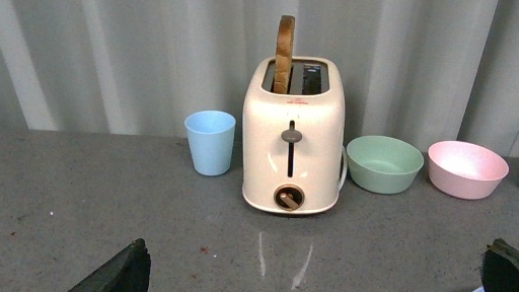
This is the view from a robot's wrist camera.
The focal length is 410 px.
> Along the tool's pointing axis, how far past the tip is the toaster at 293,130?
0.353 m from the fingertips.
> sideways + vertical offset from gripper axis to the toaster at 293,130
Shift 0.009 m right and 0.127 m down.
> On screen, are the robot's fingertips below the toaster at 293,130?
Yes.
